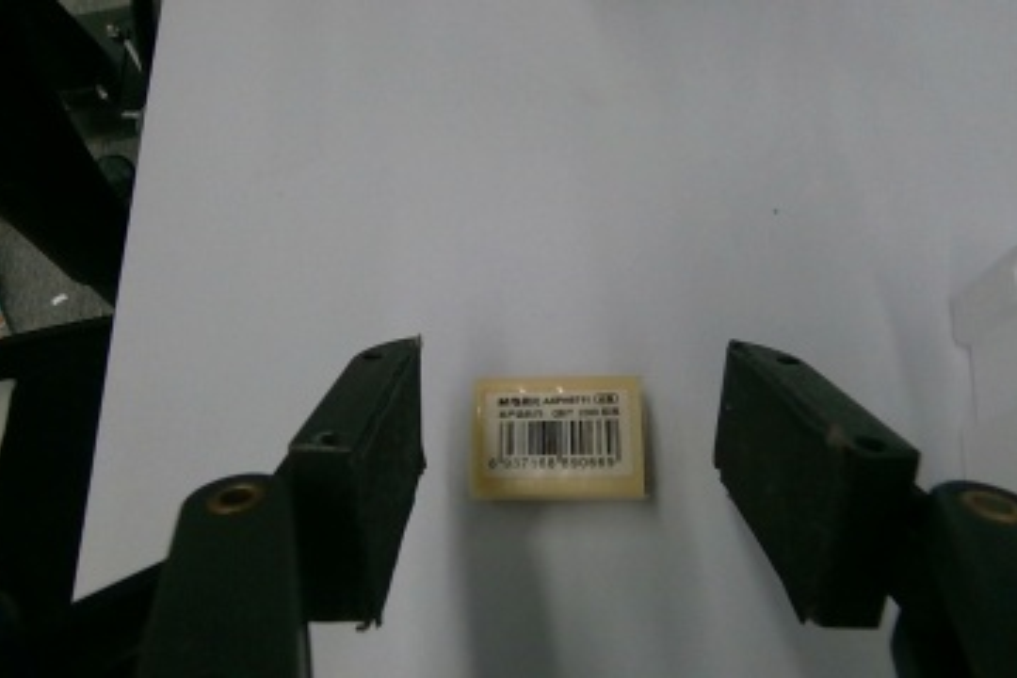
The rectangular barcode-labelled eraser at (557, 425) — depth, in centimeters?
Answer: approx. 11.6 centimeters
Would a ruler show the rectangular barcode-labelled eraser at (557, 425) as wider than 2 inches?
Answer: no
